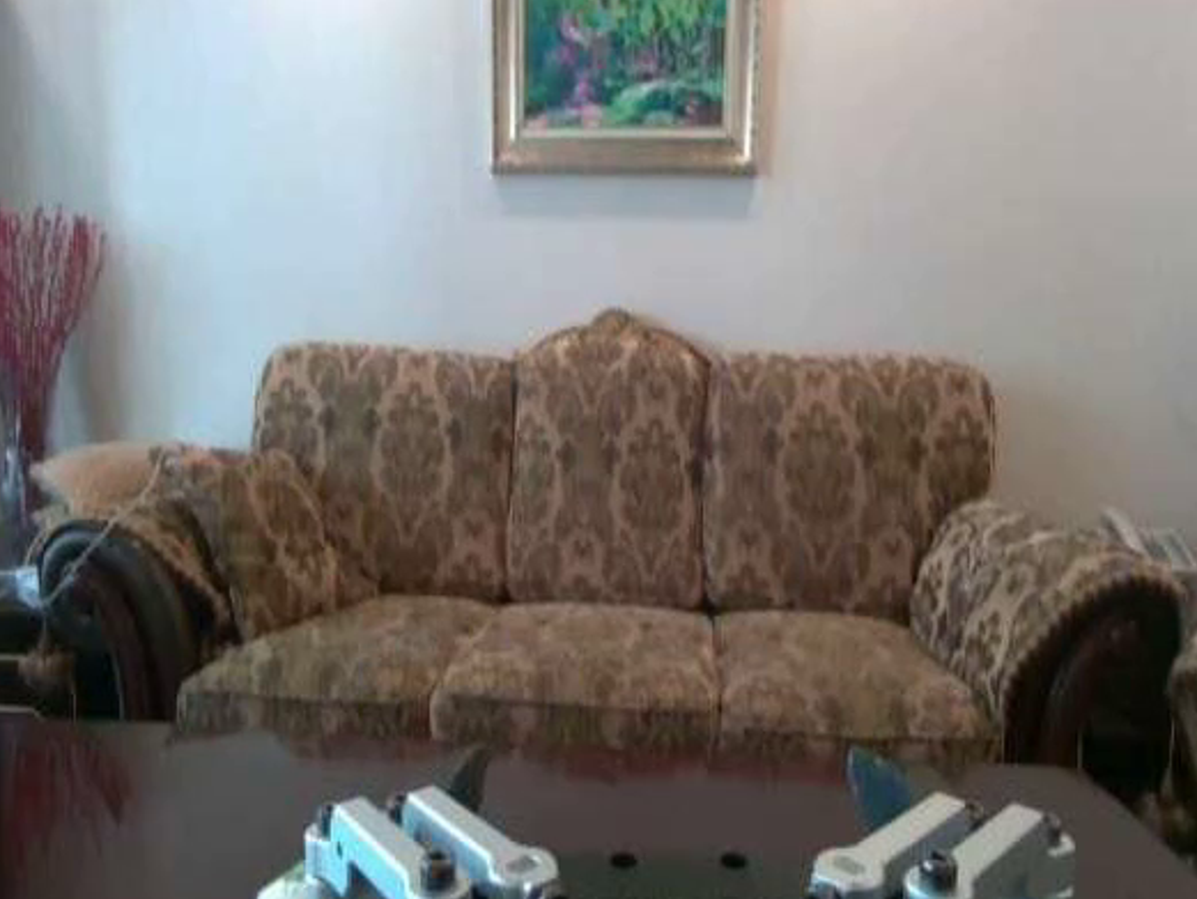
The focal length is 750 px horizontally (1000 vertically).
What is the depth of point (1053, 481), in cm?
219.6
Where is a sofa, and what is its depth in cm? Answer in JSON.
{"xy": [616, 534], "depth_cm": 195.5}
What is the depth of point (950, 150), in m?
2.150
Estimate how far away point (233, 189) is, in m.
2.310
